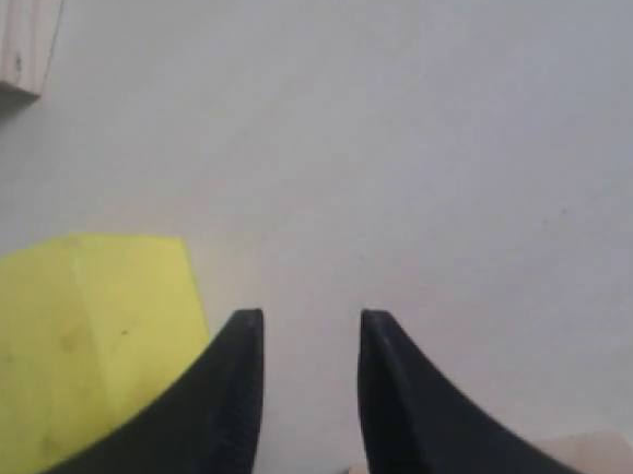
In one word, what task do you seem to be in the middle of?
Grasping
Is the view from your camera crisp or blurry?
The view is blurry, with soft edges throughout.
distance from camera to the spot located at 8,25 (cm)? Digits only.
18.5
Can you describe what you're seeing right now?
Two dark gripper fingers reach over a pale grey surface, with a yellow block at the left, part of a light wooden-looking object in the top left corner, and something pinkish-tan at the bottom edge.
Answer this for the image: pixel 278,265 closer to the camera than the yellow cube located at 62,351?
No
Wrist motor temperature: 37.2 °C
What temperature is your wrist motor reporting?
My wrist motor is reporting 37.2 °C.
